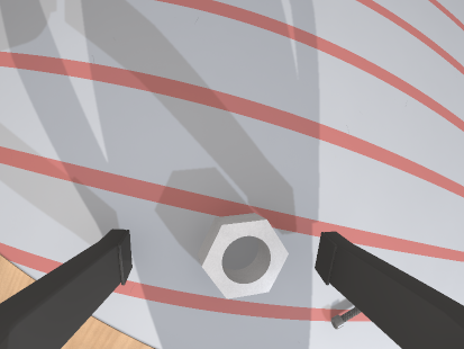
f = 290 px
1. The gripper must shift which way to line up with the nut at (253, 273), left or right?
right
2. How far must the fingertips go to be at the bolt at (346, 315) in millimeters? A rough figure will do. Leave out the unit.
101
3. Is the point at (390, 137) leftward or rightward of the gripper?
right
